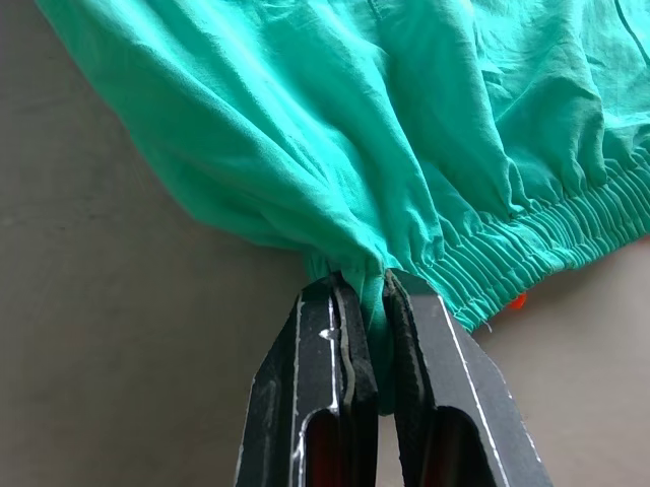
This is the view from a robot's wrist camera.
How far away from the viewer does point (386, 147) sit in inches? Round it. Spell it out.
four inches

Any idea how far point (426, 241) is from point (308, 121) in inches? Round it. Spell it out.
two inches

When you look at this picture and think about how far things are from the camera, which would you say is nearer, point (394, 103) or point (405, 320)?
point (405, 320)

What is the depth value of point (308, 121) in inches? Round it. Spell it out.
four inches

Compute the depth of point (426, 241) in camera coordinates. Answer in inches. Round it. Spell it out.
four inches

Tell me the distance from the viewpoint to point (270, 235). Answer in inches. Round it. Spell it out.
four inches

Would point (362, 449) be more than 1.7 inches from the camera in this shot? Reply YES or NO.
YES

